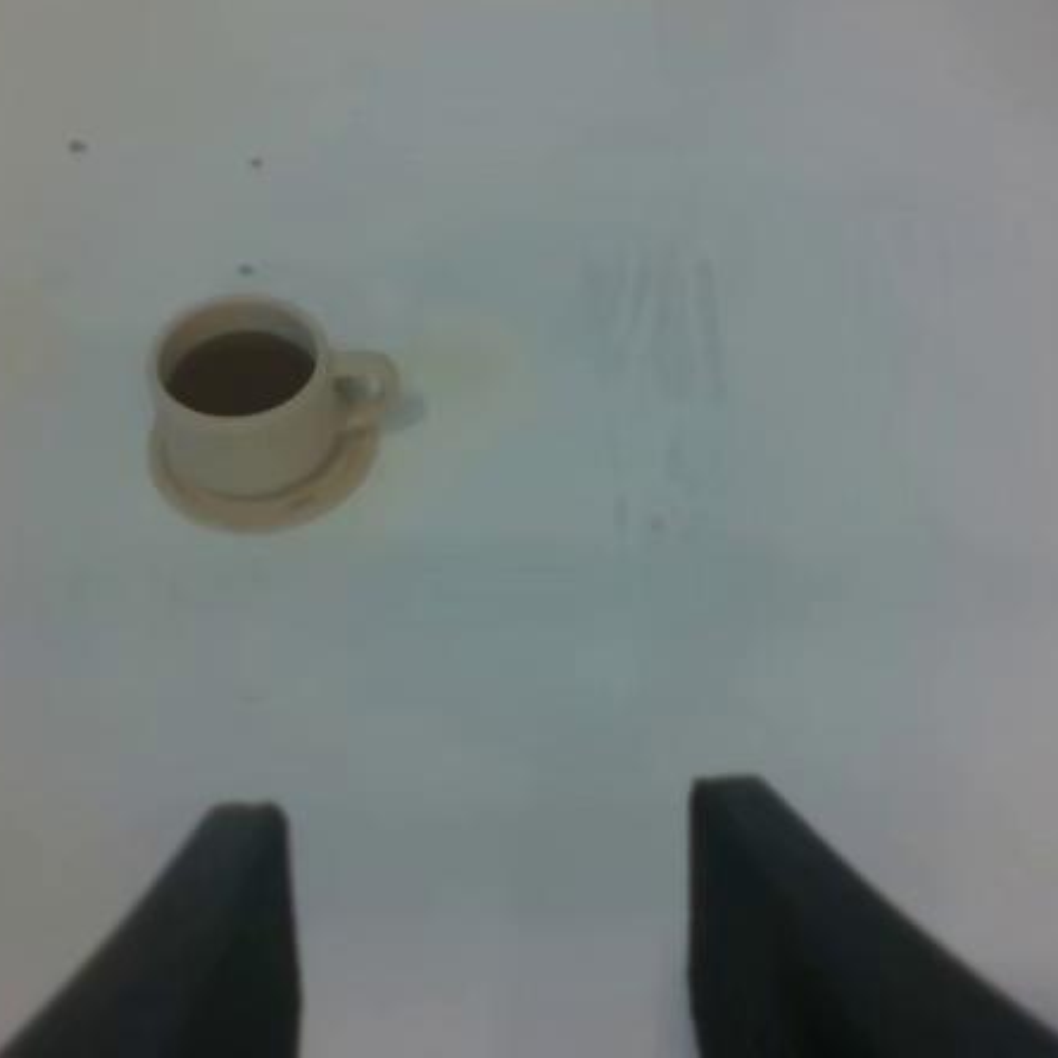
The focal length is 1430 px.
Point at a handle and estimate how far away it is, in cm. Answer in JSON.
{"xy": [353, 367], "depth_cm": 46.0}
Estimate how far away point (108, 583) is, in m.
0.450
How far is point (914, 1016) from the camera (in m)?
0.080
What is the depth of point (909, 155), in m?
0.555
